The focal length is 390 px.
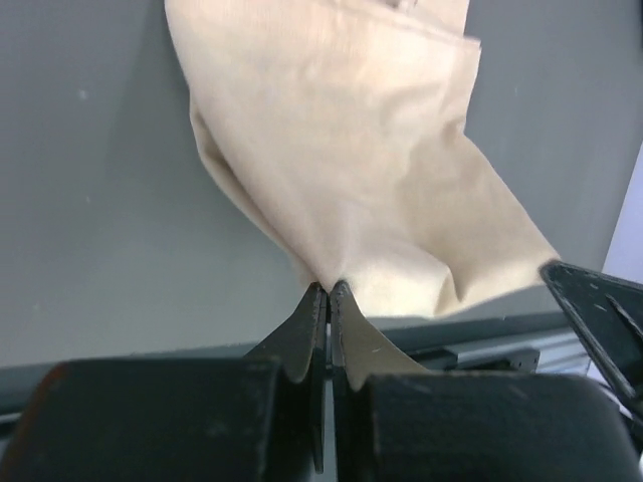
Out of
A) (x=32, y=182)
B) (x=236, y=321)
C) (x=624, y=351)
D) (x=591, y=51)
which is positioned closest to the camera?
(x=32, y=182)

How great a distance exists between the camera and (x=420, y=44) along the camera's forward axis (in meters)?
0.28

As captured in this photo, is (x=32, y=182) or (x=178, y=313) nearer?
(x=32, y=182)

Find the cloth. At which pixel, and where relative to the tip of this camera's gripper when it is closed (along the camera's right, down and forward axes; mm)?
[341, 182], offset (9, -59, 116)

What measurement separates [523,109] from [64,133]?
39.6cm

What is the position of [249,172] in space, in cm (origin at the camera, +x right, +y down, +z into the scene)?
(-3.9, -3.5, 20.0)

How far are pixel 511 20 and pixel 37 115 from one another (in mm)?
377

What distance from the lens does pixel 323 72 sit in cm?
25.0

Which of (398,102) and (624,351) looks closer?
(624,351)

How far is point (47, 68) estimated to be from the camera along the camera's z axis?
18.3 cm

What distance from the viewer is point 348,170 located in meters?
0.27

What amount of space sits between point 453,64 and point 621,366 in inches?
9.21

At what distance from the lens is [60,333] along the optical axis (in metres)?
0.21

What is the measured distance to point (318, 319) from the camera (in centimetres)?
10.4

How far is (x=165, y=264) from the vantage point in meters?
0.23

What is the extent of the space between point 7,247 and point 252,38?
16.8cm

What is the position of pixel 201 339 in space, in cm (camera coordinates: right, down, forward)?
(-8.3, 6.5, 26.0)

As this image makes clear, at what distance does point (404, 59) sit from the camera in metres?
0.28
